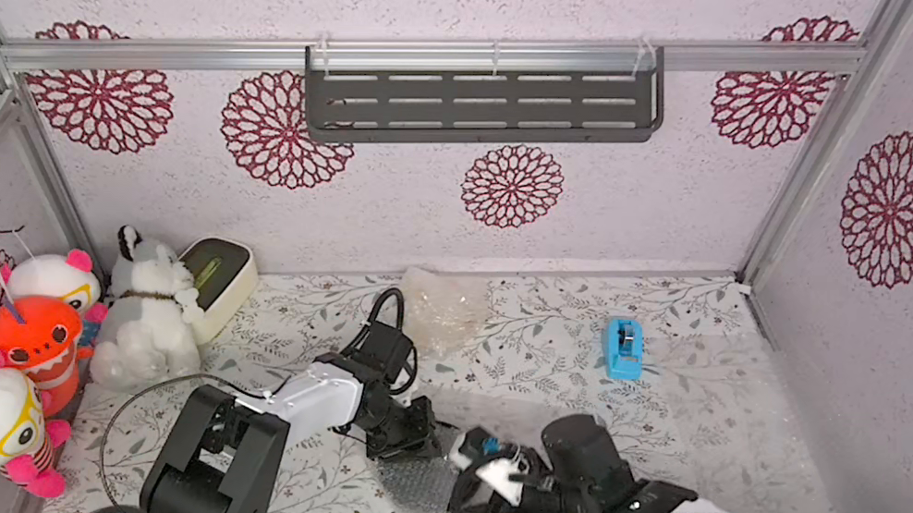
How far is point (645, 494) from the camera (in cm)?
66.0
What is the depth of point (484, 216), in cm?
120.3
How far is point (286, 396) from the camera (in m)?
0.652
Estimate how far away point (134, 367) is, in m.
0.978
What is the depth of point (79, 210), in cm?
115.9
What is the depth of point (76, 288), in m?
0.968
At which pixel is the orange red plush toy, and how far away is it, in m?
(35, 337), 0.907 m
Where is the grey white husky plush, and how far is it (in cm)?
(149, 337), 100.3 cm
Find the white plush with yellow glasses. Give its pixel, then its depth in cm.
(0, 422), 81.9 cm
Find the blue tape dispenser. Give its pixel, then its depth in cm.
(626, 340), 110.4 cm
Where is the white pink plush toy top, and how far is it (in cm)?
(71, 276), 96.0 cm
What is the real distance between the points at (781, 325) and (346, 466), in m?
0.817
